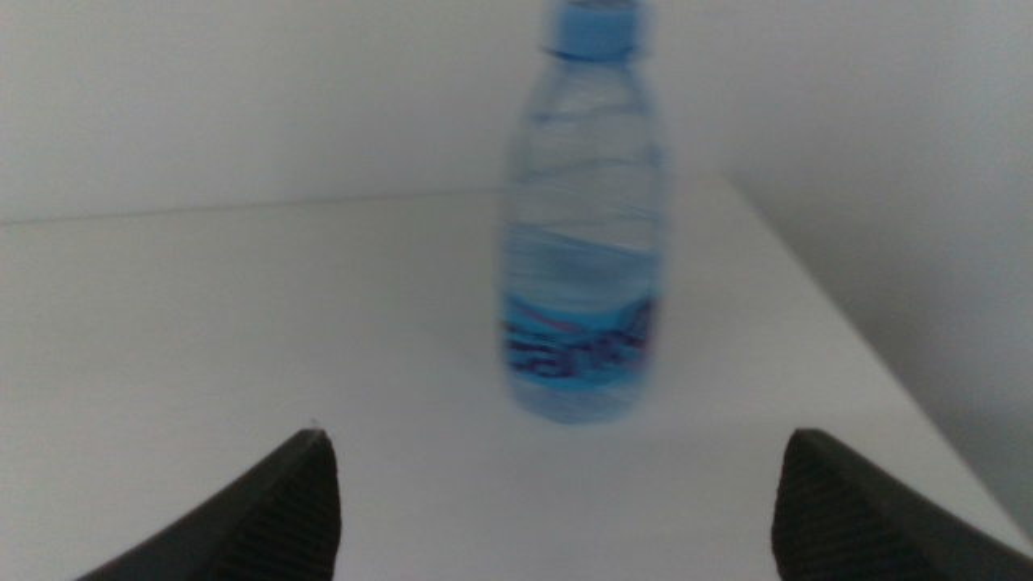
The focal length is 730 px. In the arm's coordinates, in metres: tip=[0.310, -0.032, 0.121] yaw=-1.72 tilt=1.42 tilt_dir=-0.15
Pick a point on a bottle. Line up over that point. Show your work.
Bottle: pixel (583, 199)
Spot straight below the gripper: below the image
Gap right in the image ≈ 0.018 m
Gap up in the image ≈ 0.156 m
Image right, in the arm's axes = (cos(yaw), sin(yaw)) = (cos(-1.72), sin(-1.72)) = (-0.149, -0.989)
Image up, in the arm's axes = (-sin(yaw), cos(yaw)) = (0.989, -0.149)
Move = gap right × image right + gap up × image up = 0.018 × (-0.149, -0.989) + 0.156 × (0.989, -0.149) = (0.152, -0.041) m
Goal = tip + move = (0.310, -0.032) + (0.152, -0.041) = (0.462, -0.073) m
Length of the move = √(0.152² + (-0.041)²) = 0.157 m
Lined up already (within 0.02 m)? 0.157 ≥ 0.02, so no
